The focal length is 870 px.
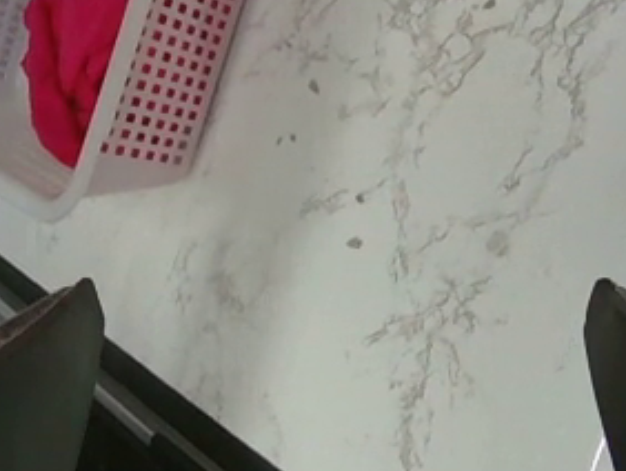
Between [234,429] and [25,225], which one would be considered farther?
[25,225]

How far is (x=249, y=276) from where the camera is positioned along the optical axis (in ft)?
1.798

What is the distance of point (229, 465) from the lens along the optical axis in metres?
0.548

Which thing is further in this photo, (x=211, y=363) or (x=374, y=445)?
(x=211, y=363)

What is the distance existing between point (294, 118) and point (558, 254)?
0.202m

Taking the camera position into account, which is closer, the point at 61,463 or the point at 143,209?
the point at 61,463

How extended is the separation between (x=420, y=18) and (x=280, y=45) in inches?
4.39

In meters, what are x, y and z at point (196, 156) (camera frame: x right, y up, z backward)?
(-0.079, 0.055, -0.598)

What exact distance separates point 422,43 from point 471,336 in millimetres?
163

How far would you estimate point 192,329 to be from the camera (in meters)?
0.579

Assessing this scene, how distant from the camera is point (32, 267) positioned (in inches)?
28.77

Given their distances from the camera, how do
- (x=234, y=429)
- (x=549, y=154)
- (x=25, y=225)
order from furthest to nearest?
(x=25, y=225)
(x=234, y=429)
(x=549, y=154)

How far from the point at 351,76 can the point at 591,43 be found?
5.96 inches

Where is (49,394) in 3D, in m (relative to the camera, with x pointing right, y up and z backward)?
(-0.038, -0.023, -0.128)

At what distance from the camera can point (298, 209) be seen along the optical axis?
1.723 ft

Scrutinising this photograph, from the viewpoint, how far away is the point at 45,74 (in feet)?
2.103

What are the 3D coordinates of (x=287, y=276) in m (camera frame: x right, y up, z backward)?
(-0.015, -0.024, -0.525)

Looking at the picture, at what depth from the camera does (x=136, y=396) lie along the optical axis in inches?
24.31

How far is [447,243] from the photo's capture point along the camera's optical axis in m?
0.448

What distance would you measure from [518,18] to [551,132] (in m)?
0.065

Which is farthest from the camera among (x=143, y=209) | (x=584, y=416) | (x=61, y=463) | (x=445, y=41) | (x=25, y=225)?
(x=25, y=225)

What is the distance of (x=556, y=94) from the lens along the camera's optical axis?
0.413 meters

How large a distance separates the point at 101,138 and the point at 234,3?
0.462 feet
